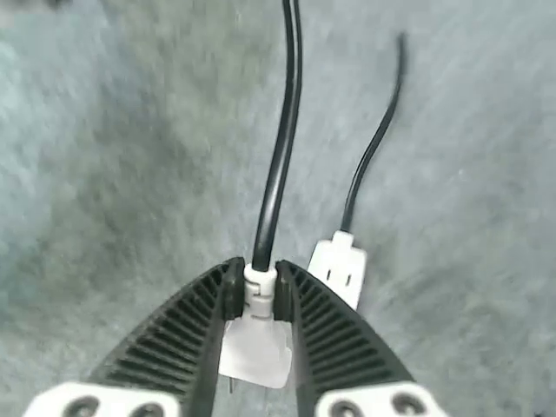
What's the camera depth reading for the point at (x=95, y=356)? Report lengths in centimetres. No need to be exact.
23 cm
Tell me how far it is between the white socket seen at (x=339, y=272) and the grey carpet seen at (x=114, y=130). Report lengths in centimetres. No need to be exact.
16 cm
Compute the depth of the grey carpet seen at (x=114, y=130) in camera coordinates. Report lengths in centimetres. No need to be exact.
23 cm
What distance separates the white plug seen at (x=256, y=343) from the camera? Report lengths in centimetres. No need to be exact.
13 cm
Estimate depth: the white socket seen at (x=339, y=272). Report lengths in centimetres. No need to be exact.
23 cm
